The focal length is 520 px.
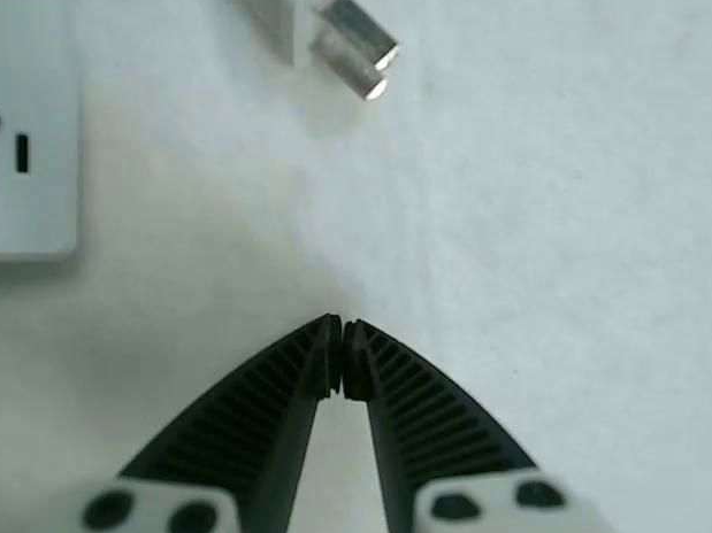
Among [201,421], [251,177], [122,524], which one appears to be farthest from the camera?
[251,177]

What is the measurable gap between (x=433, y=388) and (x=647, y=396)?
0.066 meters

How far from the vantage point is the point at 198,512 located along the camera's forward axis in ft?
0.233

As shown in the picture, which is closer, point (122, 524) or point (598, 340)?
point (122, 524)

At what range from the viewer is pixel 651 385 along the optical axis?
0.128 metres

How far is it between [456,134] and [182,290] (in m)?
0.070

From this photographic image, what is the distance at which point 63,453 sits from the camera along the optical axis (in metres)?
0.130

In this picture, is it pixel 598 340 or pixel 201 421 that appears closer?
pixel 201 421

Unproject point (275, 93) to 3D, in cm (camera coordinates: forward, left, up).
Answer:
(10.8, 1.6, 3.6)

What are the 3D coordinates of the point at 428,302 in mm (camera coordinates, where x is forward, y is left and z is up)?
(121, -17, -9)

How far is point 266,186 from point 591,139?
71 mm

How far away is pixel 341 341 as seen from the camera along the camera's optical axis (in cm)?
12.0

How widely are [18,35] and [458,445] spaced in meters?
0.099

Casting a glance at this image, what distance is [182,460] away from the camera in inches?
3.28

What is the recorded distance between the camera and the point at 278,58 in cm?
10.6

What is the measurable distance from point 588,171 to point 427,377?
0.189ft

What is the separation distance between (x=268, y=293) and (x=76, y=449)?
2.47 inches

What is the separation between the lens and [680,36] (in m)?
0.106

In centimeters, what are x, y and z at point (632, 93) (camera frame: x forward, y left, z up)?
(10.9, -5.9, 3.7)

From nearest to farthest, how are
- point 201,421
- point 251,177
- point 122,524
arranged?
point 122,524 → point 201,421 → point 251,177

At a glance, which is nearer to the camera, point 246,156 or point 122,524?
point 122,524

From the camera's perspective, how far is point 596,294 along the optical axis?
0.397 feet

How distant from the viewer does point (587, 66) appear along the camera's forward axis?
0.351ft
